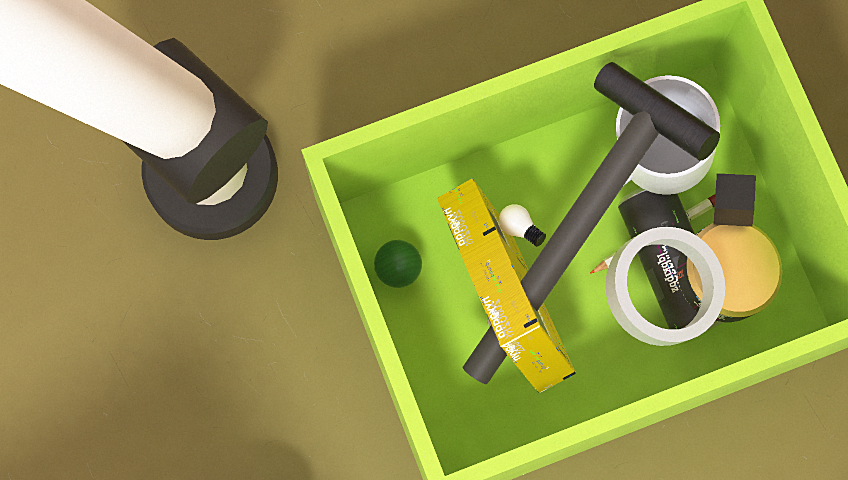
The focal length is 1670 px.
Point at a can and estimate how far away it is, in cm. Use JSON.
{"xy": [740, 269], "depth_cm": 142.1}
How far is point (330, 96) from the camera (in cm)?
154.4
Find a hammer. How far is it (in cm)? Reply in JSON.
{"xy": [602, 189], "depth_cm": 134.3}
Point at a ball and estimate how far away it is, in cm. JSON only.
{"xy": [398, 263], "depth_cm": 146.5}
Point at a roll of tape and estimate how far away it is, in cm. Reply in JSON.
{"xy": [705, 271], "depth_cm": 139.9}
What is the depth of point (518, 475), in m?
1.452
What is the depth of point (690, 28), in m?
1.401
